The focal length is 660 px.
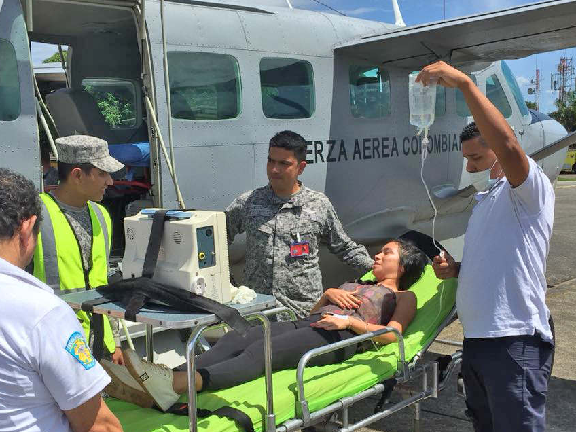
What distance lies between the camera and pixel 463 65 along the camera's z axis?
8.15 m

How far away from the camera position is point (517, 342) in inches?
126

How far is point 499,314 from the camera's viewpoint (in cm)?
321

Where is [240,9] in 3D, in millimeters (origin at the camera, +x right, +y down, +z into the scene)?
(-453, -1976, 6376)

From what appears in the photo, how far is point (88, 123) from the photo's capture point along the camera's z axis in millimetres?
6380

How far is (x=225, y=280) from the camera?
3060mm

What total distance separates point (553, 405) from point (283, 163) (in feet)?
10.4

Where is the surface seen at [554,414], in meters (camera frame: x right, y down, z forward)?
(2.16, 1.60, 5.29)

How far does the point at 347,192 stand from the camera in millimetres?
7106

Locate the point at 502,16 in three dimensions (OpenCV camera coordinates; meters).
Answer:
(2.05, -1.90, 6.33)

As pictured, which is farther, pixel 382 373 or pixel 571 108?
pixel 571 108

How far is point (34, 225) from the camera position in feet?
6.84

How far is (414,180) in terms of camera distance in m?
7.79

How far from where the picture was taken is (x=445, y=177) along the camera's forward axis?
830cm

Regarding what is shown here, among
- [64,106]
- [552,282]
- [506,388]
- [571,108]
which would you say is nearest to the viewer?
[506,388]

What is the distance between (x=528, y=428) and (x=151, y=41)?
411cm

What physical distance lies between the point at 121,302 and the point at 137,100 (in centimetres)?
448

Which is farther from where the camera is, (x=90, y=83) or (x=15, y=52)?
(x=90, y=83)

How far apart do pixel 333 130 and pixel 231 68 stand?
4.48ft

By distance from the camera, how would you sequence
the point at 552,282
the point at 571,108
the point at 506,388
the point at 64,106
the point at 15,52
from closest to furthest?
the point at 506,388, the point at 15,52, the point at 64,106, the point at 552,282, the point at 571,108

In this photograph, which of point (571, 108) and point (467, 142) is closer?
point (467, 142)

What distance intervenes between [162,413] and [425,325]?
1.94m

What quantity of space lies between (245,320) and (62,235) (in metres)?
1.24
